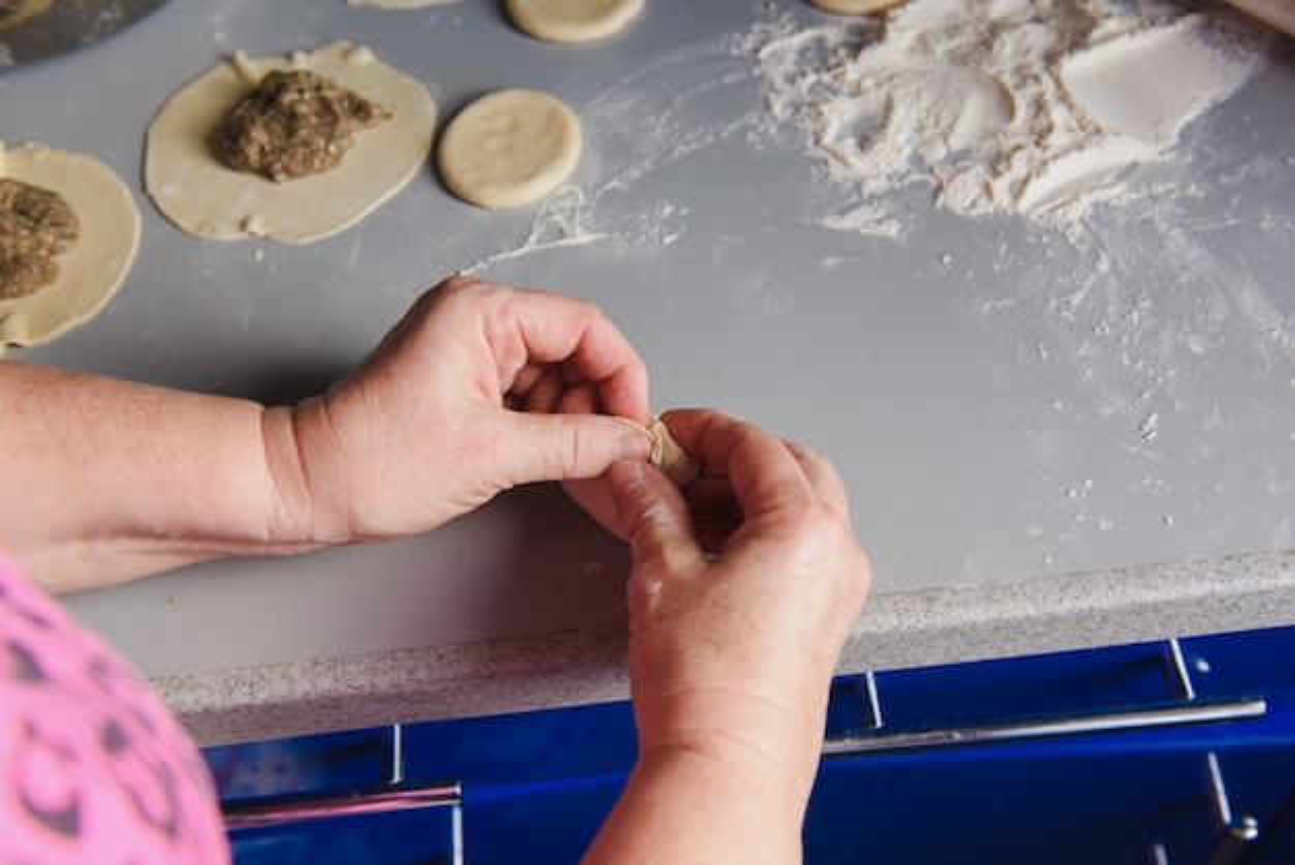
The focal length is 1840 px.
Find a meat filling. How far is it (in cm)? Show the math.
Position in the image: (294, 125)
Edge pixels: (222, 143), (379, 106)
Apparent size = sqrt((379 - 222)^2 + (143 - 106)^2) = 161 px
True size: about 6.5 cm
Depth = focal length * true size / apparent size = 1840 * 6.5 / 161 = 74.3 cm
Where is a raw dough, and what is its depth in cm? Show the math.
Position in the image: (296, 199)
Edge pixels: (145, 179), (435, 123)
Apparent size = sqrt((435 - 145)^2 + (179 - 123)^2) = 295 px
True size: about 12.0 cm
Depth = focal length * true size / apparent size = 1840 * 12.0 / 295 = 74.8 cm
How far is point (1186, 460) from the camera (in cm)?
64.6
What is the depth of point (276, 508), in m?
0.608
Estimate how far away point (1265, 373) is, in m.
0.666
